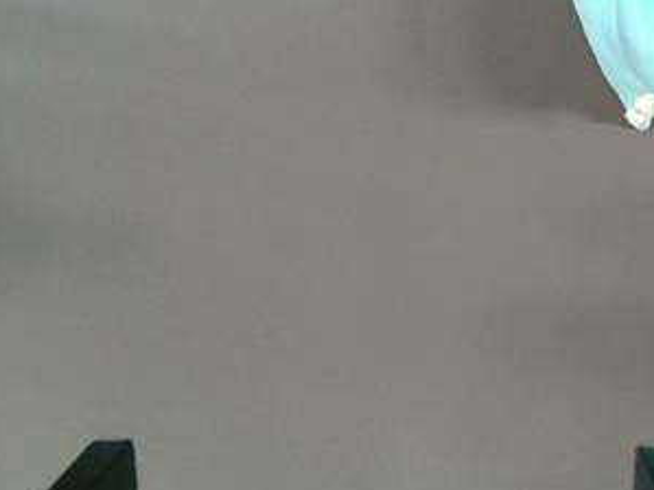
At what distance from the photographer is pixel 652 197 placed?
545mm

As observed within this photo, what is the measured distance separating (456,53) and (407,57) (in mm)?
32

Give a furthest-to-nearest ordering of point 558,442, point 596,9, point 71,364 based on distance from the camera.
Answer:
1. point 71,364
2. point 558,442
3. point 596,9

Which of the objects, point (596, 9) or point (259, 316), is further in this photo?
point (259, 316)

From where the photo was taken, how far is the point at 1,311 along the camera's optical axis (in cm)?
64.5

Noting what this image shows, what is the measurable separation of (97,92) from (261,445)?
0.275m

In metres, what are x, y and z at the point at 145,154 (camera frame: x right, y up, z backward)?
(-0.121, 0.063, -0.593)

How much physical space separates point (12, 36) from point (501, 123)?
33.0 centimetres

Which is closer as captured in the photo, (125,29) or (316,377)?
(125,29)

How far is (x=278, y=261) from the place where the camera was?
0.601 meters

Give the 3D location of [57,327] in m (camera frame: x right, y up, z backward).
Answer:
(-0.188, -0.056, -0.642)

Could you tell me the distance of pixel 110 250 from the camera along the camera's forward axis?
2.027 feet

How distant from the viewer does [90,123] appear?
1.944 ft

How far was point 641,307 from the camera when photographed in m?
0.568

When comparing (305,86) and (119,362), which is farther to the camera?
(119,362)

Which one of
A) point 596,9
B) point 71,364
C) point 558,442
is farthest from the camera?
point 71,364

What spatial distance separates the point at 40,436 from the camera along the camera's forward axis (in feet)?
2.200

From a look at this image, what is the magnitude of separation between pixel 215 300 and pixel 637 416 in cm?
30.9

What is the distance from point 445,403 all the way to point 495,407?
3.6 cm

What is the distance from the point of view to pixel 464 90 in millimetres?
545

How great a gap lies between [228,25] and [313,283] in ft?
0.604

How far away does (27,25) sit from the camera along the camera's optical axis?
0.579 metres

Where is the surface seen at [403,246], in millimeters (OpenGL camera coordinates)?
(53, 0, -583)
